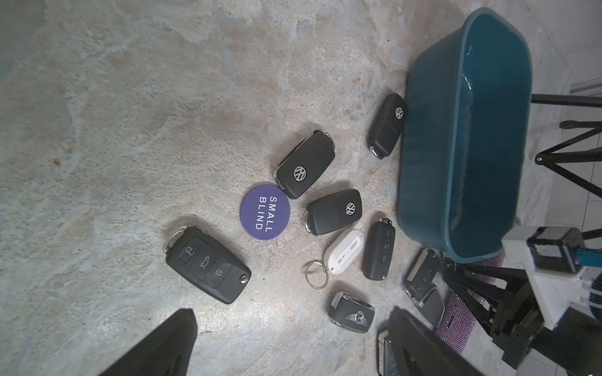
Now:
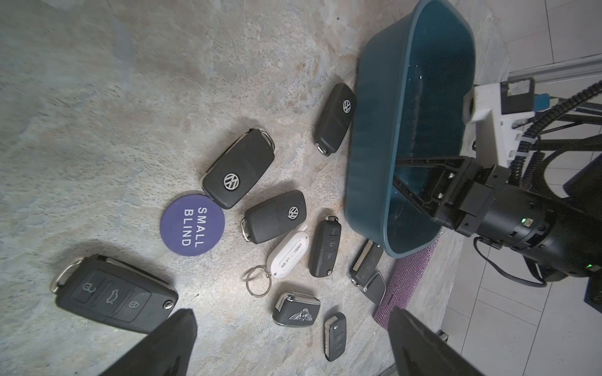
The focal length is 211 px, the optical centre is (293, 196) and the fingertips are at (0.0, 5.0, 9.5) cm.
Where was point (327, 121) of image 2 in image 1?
[381, 126]
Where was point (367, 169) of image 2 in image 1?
[421, 170]
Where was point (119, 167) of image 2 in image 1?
[216, 157]
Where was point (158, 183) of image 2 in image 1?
[242, 173]
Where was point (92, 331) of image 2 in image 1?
[183, 295]
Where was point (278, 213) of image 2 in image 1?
[337, 207]
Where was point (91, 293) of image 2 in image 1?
[191, 256]
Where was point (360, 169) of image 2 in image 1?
[414, 172]
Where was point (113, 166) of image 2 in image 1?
[212, 156]
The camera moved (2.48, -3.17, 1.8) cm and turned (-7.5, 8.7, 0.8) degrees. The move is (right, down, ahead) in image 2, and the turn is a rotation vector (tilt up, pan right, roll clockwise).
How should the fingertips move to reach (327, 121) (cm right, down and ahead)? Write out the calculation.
In image 1: (381, 126)
Lens distortion: small
With the camera's turn undone = (381, 126) rotated by (7.5, -8.7, -0.8) degrees = (348, 97)
Disparity in y = 97 - 121 = -24 px
Pixels from centre = 97 - 196 = -99 px
Depth = (focal length × move down - pixels from centre × move ahead) / disparity = (211 × (-3.17) - (-99) × 1.8) / (-24) = (-668.87 - (-178.2)) / (-24) = -490.67 / (-24) = 20.4 cm
Right of the camera ≈ 3.3 cm
Down from the camera ≈ -6.9 cm
From the fingertips = (right, down, depth) - fingertips = (3.3, -6.9, 20.4) - (0.0, 5.0, 9.5) = (3.3, -11.9, 10.9) cm
Between the fingers? no
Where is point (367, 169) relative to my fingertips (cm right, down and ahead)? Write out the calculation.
In image 1: (421, 170)
Lens distortion: small
With the camera's turn undone = (421, 170) rotated by (7.5, -8.7, -0.8) degrees = (382, 143)
Disparity in y = 143 - 169 = -26 px
Pixels from centre = 143 - 196 = -53 px
Depth = (focal length × move down - pixels from centre × move ahead) / disparity = (211 × (-3.17) - (-53) × 1.8) / (-26) = (-668.87 - (-95.4)) / (-26) = -573.47 / (-26) = 22.1 cm
Right of the camera = (x - centre x) × depth / focal length = (367 - 293) × 22.1 / 211 = 7.8 cm
Down from the camera = (y - centre y) × depth / focal length = (169 - 196) × 22.1 / 211 = -2.8 cm
From the fingertips = (right, down, depth) - fingertips = (7.8, -2.8, 22.1) - (0.0, 5.0, 9.5) = (7.8, -7.8, 12.6) cm
Between the fingers? no
